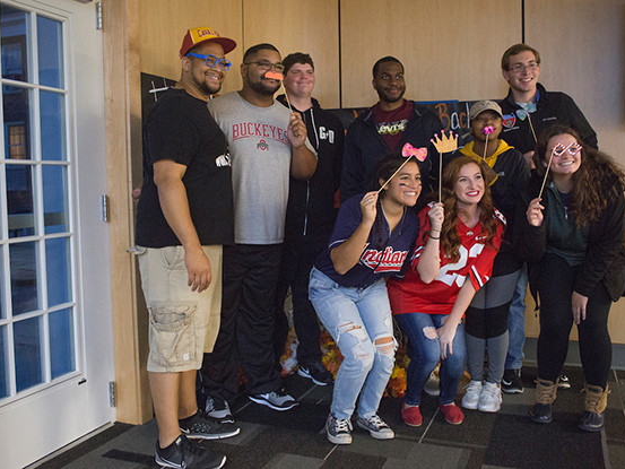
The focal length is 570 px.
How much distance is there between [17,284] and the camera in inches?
84.6

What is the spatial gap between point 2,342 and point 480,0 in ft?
11.0

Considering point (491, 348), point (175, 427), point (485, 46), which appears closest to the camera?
point (175, 427)

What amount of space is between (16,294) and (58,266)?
0.22 m

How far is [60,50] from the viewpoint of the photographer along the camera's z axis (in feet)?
7.55

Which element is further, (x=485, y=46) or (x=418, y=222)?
(x=485, y=46)

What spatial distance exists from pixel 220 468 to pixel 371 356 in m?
0.71

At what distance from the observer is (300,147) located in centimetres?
257

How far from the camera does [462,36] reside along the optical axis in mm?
3775

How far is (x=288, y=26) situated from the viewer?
3917 mm

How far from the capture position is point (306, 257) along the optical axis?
115 inches

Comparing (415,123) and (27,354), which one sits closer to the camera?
(27,354)

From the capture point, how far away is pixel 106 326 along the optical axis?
254 centimetres

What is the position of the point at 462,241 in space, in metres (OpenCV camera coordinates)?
(0.66, 0.03, 2.51)

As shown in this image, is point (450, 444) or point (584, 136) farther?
point (584, 136)

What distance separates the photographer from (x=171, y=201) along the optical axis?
1.98 meters

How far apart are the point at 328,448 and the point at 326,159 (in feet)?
4.62

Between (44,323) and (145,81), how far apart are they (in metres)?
1.12

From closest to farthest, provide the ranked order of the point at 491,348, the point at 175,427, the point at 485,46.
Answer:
the point at 175,427 < the point at 491,348 < the point at 485,46

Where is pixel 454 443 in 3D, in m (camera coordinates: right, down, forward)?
(0.58, 0.85, 2.34)

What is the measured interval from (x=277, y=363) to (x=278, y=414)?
36cm

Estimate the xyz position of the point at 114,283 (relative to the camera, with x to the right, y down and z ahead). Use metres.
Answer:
(-0.88, 0.22, 2.54)

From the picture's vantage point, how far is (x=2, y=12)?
6.71ft
